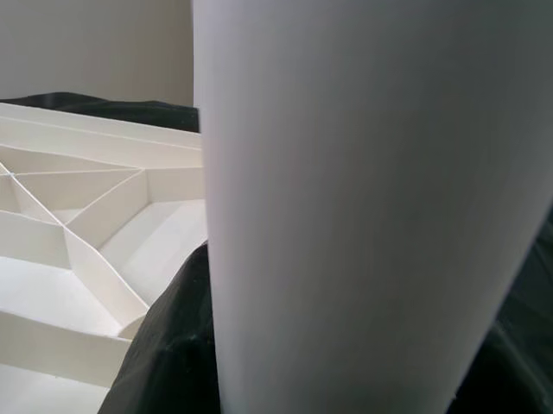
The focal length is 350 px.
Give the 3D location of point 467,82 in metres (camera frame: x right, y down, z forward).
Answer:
(0.022, -0.014, 0.041)

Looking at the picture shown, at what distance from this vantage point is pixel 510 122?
0.043 m

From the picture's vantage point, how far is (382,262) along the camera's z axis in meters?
0.051

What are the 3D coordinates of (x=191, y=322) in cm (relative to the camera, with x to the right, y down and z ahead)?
(-1.5, 2.1, 6.1)

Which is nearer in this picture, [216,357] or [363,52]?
[363,52]

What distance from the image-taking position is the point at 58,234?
21.6 centimetres

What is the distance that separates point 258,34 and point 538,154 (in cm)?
4.0

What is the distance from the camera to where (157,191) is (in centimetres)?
31.6

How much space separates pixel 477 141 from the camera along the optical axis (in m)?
0.044

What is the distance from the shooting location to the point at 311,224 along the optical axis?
0.049 metres

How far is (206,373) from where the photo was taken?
0.060m

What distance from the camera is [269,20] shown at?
41mm

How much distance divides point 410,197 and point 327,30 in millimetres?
23

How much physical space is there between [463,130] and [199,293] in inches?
2.01

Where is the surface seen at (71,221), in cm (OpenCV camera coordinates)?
(-13.2, 1.2, 22.4)

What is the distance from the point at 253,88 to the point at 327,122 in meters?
0.011

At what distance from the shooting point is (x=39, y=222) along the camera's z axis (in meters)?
0.218

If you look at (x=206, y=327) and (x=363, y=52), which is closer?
(x=363, y=52)
